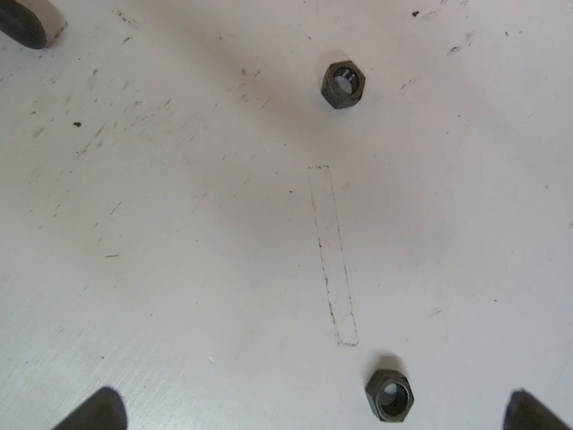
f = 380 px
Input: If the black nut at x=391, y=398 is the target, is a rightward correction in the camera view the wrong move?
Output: No.
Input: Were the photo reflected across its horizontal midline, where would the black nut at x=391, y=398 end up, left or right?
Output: Right.
